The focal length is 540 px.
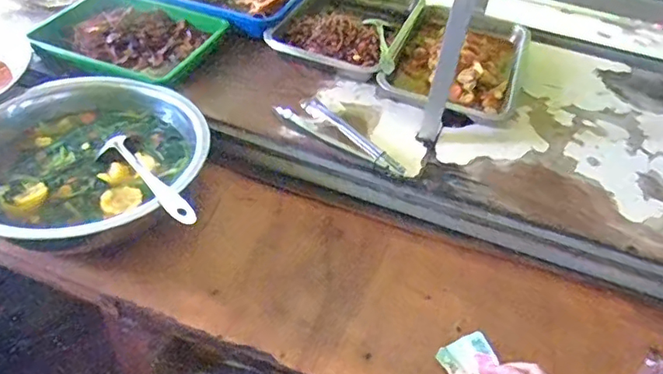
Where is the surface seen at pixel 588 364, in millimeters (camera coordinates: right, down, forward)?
(278, 192, 588)

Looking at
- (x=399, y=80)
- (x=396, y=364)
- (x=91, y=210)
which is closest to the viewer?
(x=396, y=364)

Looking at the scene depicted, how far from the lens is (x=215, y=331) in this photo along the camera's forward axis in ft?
1.849

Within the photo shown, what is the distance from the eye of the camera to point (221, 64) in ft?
2.730

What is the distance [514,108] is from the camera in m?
0.841

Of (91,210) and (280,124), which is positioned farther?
(280,124)

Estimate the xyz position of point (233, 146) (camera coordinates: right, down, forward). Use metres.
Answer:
(-0.139, -0.057, 0.762)

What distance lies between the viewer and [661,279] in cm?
63.4

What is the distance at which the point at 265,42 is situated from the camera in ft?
2.842

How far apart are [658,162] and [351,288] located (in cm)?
48.8

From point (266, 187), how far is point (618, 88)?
609mm

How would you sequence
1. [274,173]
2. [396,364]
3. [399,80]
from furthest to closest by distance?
[399,80]
[274,173]
[396,364]

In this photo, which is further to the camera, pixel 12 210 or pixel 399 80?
pixel 399 80

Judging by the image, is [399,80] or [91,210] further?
[399,80]

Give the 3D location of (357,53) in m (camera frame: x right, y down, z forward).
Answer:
(0.041, -0.216, 0.872)

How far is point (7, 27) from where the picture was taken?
87.0cm

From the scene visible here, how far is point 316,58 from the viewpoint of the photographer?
83.4 cm

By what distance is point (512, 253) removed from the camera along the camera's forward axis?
0.685 meters

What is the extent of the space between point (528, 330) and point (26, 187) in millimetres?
611

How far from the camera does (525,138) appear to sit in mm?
790

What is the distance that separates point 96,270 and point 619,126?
0.759 meters

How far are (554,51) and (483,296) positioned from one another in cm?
51.5

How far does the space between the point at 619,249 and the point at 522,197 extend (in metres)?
0.123
